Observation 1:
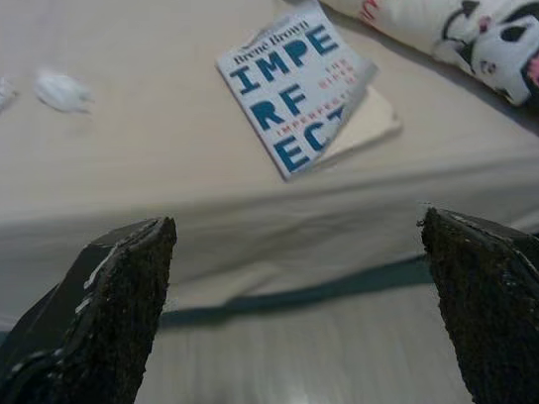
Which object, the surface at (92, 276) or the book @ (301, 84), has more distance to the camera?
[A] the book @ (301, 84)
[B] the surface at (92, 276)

A

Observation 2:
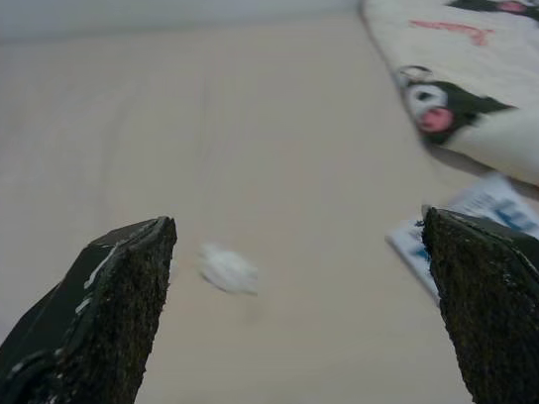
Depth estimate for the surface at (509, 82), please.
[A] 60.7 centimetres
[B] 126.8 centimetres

A

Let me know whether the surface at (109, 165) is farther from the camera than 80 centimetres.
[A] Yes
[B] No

B

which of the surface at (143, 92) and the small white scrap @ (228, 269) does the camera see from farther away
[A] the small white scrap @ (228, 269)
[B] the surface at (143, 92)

B

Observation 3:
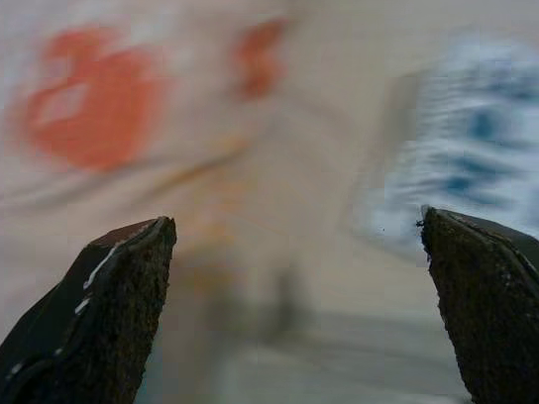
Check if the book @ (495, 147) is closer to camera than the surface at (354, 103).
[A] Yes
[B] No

A

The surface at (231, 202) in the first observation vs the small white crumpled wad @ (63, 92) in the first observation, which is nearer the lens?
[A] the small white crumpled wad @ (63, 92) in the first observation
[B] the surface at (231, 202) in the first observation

B

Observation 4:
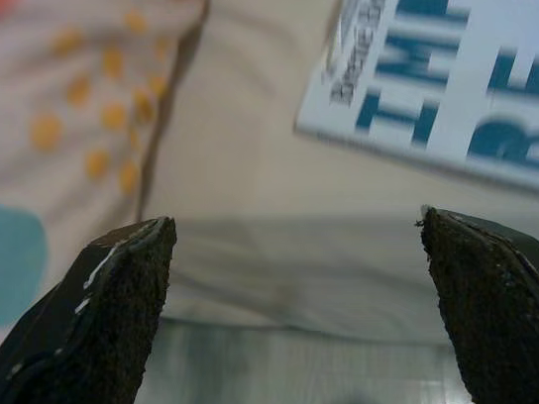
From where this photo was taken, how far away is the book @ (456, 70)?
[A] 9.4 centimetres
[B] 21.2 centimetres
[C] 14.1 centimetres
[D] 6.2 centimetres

B

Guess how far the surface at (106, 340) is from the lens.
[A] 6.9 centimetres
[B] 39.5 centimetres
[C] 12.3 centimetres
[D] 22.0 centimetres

A

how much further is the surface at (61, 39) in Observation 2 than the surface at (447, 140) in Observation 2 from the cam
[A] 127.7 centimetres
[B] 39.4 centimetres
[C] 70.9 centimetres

B

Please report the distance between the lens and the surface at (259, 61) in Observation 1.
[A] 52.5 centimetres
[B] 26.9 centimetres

A

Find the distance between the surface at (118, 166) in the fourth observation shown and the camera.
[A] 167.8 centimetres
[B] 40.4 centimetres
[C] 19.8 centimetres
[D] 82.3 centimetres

C

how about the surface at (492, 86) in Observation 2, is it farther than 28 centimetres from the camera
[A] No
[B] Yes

B

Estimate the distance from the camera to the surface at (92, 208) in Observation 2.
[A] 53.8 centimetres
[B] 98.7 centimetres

A

